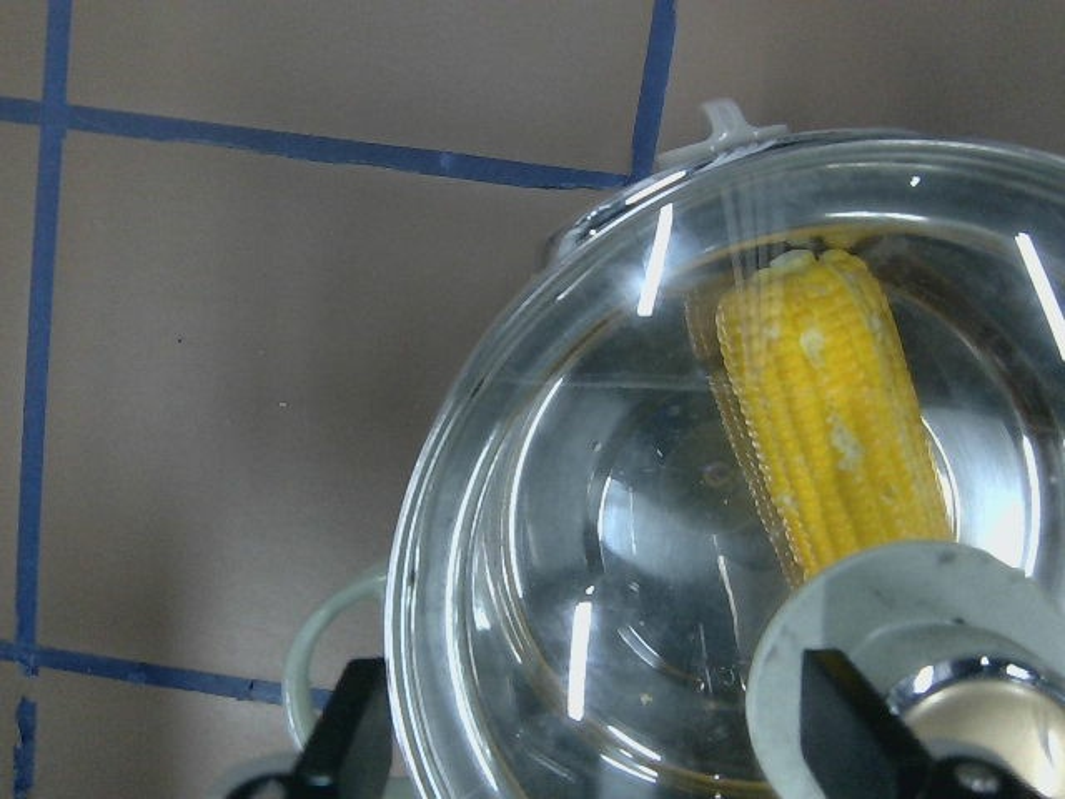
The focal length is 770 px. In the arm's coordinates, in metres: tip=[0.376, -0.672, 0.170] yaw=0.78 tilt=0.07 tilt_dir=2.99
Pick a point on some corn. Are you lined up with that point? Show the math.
Corn: at (816, 395)
Where the gripper would land: (584, 535)
Gap right in the image ≈ 0.066 m
Gap up in the image ≈ 0.054 m
Image right, in the arm's axes = (cos(yaw), sin(yaw)) = (cos(0.78), sin(0.78)) = (0.711, 0.703)
Image up, in the arm's axes = (-sin(yaw), cos(yaw)) = (-0.703, 0.711)
Move = gap right * image right + gap up * image up = 0.066 * (0.711, 0.703) + 0.054 * (-0.703, 0.711) = (0.009, 0.085) m
Goal = tip + move = (0.376, -0.672) + (0.009, 0.085) = (0.385, -0.587) m
Length of the move = sqrt(0.009^2 + 0.085^2) = 0.085 m
Lined up (within 0.02 m)? 0.085 >= 0.02, so no
